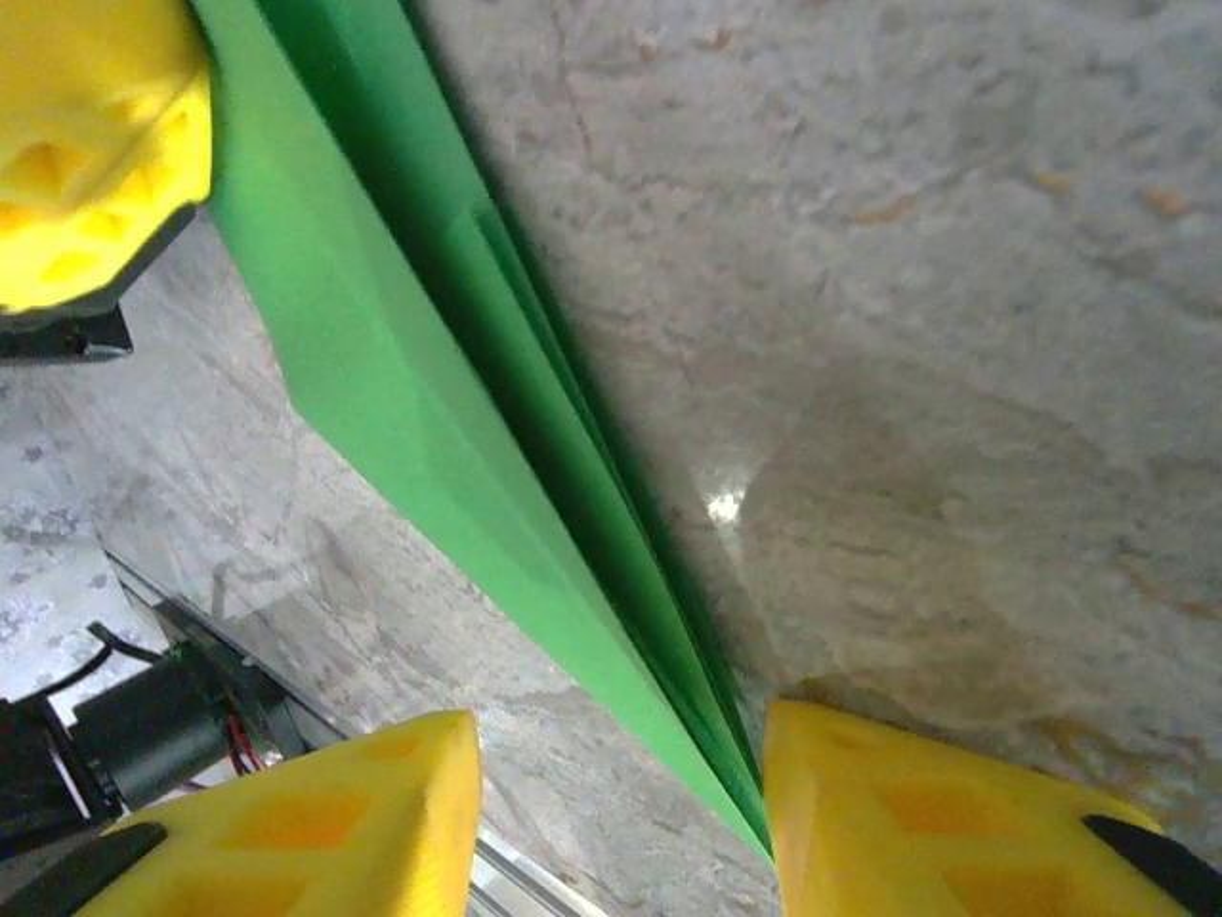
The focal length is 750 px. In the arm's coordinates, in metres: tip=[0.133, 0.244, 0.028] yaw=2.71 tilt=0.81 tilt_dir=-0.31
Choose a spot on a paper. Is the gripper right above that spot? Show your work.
Paper: pixel (384, 365)
Going straight down, the gripper lands at: (687, 687)
Error right in the picture ~ -0.067 m
Error up in the picture ~ 0.029 m
Picture right, in the arm's axes = (cos(yaw), sin(yaw)) = (cos(2.71), sin(2.71)) = (-0.908, 0.418)
Picture up, in the arm's axes = (-sin(yaw), cos(yaw)) = (-0.418, -0.908)
Move = error right * picture right + error up * picture up = -0.067 * (-0.908, 0.418) + 0.029 * (-0.418, -0.908) = (0.049, -0.054) m
Goal = tip + move = (0.133, 0.244) + (0.049, -0.054) = (0.182, 0.190) m
Length of the move = sqrt(0.049**2 + (-0.054)**2) = 0.073 m
Lined up (within 0.02 m)? 0.073 >= 0.02, so no
